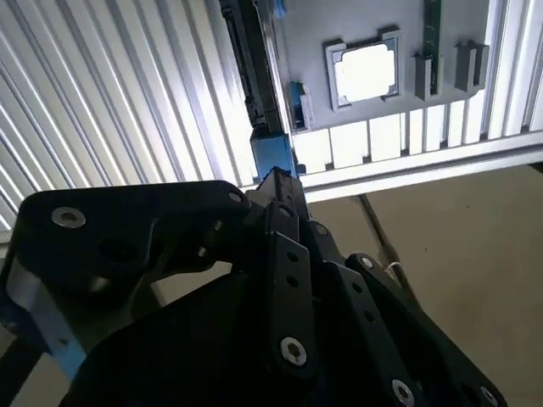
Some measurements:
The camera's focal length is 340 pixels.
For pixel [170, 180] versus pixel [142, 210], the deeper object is pixel [170, 180].
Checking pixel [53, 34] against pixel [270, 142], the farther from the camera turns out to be pixel [53, 34].
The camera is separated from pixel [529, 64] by 30.3 centimetres.
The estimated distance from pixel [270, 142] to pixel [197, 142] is 19.8 centimetres.
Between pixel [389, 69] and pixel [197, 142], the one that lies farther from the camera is pixel [197, 142].
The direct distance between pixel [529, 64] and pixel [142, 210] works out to 36.8 centimetres.
